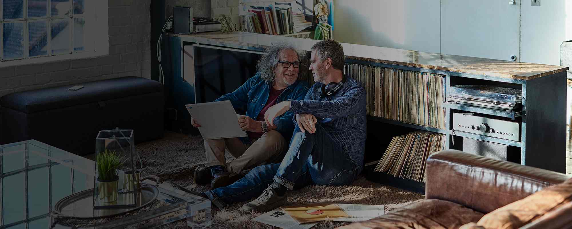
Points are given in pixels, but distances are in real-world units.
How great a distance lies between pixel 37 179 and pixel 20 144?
586mm

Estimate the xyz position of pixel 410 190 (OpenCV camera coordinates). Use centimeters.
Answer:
(71, 43, 339)

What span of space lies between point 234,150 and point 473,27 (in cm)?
252

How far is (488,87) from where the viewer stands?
2998 millimetres

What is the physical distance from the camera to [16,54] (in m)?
4.24

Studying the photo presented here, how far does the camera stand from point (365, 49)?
12.2ft

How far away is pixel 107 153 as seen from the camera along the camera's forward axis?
2.29 meters

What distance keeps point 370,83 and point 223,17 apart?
2222 millimetres

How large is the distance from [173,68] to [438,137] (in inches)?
94.7

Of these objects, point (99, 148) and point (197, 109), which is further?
point (197, 109)

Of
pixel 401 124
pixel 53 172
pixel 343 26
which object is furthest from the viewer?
pixel 343 26

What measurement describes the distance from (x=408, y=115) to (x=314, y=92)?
54 centimetres

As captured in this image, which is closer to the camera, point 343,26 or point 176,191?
point 176,191

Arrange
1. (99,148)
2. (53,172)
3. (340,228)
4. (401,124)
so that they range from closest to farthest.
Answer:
1. (340,228)
2. (99,148)
3. (53,172)
4. (401,124)

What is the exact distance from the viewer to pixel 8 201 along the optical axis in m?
2.46

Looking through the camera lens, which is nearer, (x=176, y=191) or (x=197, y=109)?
(x=176, y=191)

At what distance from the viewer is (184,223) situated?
2865 millimetres

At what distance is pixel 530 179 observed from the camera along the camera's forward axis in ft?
6.87

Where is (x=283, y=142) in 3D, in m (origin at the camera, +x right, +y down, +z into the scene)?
(-0.02, 0.16, 3.46)

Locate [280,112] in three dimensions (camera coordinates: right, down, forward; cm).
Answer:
(-3, -1, 312)

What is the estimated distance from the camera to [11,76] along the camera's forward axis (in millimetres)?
4152

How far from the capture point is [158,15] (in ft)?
15.9

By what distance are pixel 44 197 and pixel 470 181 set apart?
5.70 feet
